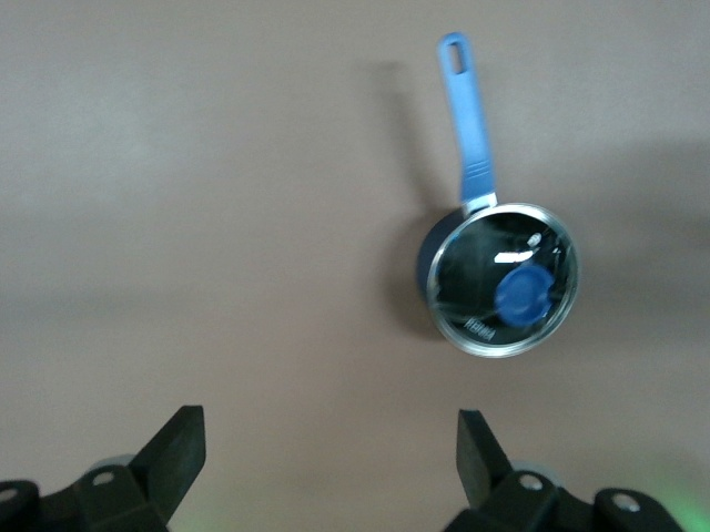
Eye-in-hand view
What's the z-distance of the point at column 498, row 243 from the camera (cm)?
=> Looks like 46.2 centimeters.
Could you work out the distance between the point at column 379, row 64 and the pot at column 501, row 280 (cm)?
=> 27.8 centimeters or so.
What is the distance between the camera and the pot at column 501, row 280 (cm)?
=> I'd estimate 42.6 centimeters.
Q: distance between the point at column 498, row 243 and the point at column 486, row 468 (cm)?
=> Estimated: 37.4 centimeters.
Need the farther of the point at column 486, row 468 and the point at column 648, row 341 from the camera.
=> The farther one is the point at column 648, row 341.
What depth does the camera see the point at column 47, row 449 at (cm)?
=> Its depth is about 54.7 centimeters.
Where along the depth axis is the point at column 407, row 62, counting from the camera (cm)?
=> The point at column 407, row 62 sits about 48.8 centimeters away.
